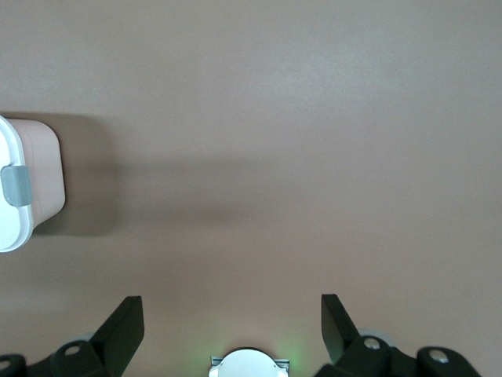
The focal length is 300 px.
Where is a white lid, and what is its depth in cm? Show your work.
Pixel: (16, 217)
Endpoints: (16, 133), (16, 248)
Size in the image = 248 - 133 = 115 px
True size ~ 18.8 cm
Distance from the camera = focal length * true size / size in the image = 300 * 18.8 / 115 = 49.0 cm
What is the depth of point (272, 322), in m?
0.688
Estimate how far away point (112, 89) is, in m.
0.577
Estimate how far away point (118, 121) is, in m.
0.592
